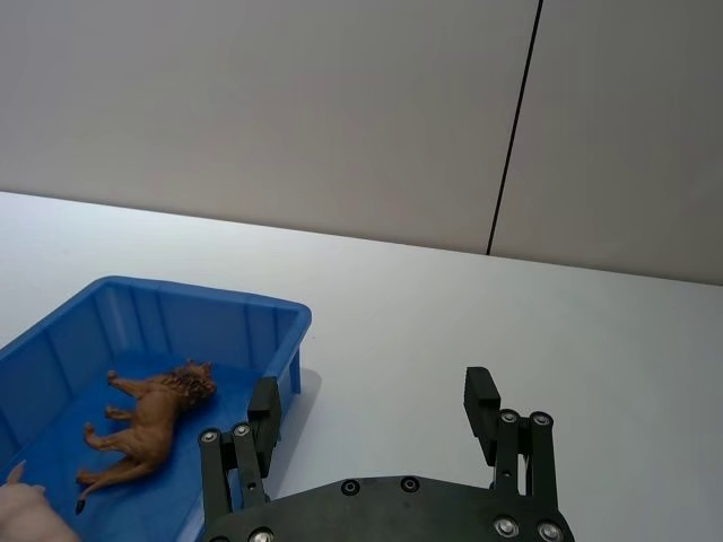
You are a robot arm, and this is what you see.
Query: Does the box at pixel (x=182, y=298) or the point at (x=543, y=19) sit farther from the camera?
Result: Probably the point at (x=543, y=19).
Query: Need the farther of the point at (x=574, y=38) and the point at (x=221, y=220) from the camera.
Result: The point at (x=221, y=220) is further away.
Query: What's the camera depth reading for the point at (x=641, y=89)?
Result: 46.2 centimeters, roughly.
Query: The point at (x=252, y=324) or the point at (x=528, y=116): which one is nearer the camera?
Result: It's the point at (x=252, y=324).
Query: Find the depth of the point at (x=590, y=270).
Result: 55.7 centimeters from the camera.
